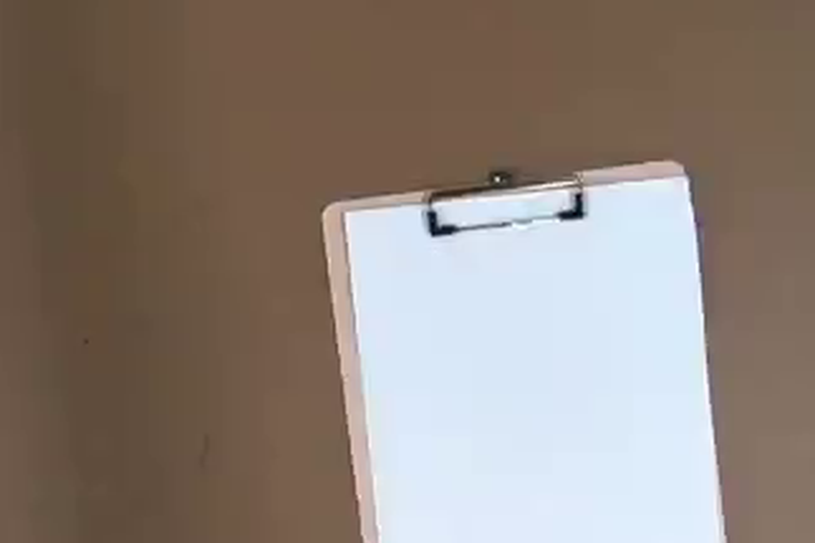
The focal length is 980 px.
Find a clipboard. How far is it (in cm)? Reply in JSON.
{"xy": [515, 316], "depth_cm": 59.9}
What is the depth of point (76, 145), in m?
0.60
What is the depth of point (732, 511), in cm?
60.2
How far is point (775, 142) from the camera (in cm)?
59.6
